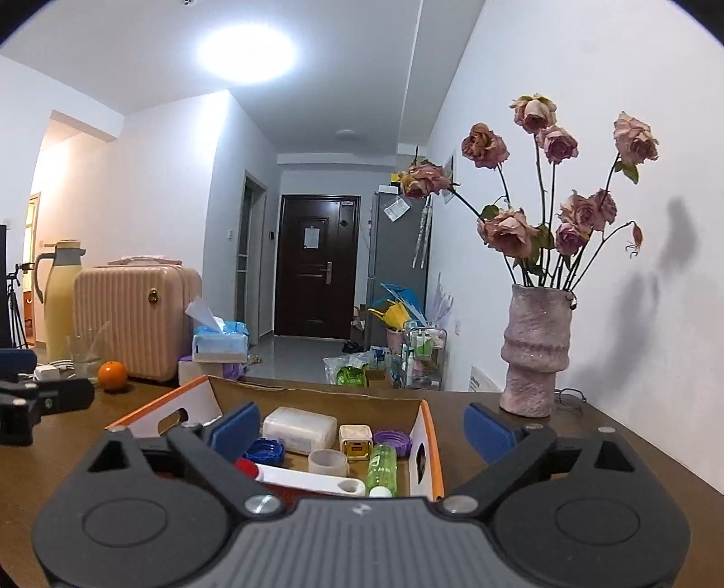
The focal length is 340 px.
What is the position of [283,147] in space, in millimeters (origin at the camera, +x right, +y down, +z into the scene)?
(-1082, -2396, 3977)

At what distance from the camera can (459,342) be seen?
72.52 inches

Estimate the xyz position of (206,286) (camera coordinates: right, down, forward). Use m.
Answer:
(-1.380, -0.347, 2.697)

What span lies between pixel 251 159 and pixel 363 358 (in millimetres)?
2531

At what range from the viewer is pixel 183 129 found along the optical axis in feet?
7.89

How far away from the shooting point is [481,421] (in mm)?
120

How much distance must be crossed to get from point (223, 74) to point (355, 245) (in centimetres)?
298.2

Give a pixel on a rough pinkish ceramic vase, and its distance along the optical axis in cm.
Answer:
(536, 353), 52.1 cm

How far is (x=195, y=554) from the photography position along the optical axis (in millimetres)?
39

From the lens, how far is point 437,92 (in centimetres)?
219.3

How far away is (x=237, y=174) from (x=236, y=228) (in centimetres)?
57.6

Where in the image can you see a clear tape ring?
(328, 462)

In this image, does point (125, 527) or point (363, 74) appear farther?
point (363, 74)

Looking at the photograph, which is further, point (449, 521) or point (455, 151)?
point (455, 151)

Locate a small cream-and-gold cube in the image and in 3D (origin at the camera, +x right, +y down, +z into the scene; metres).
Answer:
(355, 442), at (-0.011, 0.141, 0.393)

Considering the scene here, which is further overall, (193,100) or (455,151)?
(193,100)

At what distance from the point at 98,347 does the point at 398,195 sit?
2858 mm

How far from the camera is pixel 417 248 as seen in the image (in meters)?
3.00

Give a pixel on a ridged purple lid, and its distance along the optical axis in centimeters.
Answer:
[392,440], 41.5 centimeters

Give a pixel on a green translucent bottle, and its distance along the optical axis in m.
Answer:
(383, 468), 0.332 m

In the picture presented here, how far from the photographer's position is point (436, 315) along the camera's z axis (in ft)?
8.21

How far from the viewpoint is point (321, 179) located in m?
4.51
